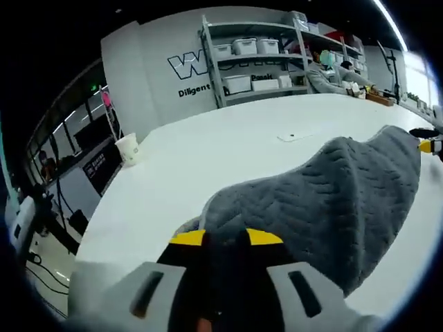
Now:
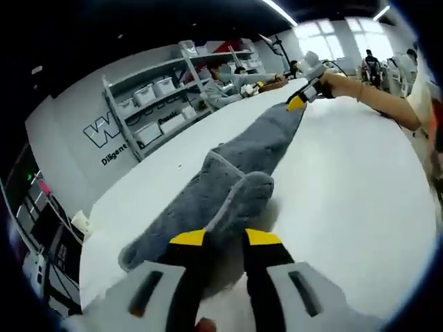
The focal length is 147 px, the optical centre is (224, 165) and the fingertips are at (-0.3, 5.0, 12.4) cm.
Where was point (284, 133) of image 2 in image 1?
[412, 168]
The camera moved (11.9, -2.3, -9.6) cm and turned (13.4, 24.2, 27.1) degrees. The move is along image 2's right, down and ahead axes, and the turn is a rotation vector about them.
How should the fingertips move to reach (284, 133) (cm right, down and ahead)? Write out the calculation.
Same point in image 1: (412, 168)
Lens distortion: too large to triangulate
Depth by eye ≈ 30.7 cm
Right of the camera ≈ 13.6 cm
Down from the camera ≈ -7.3 cm
Offset = (right, down, depth) − fingertips = (13.6, -7.3, 30.7) − (-0.3, 5.0, 12.4) = (13.9, -12.3, 18.3) cm
Between the fingers? no
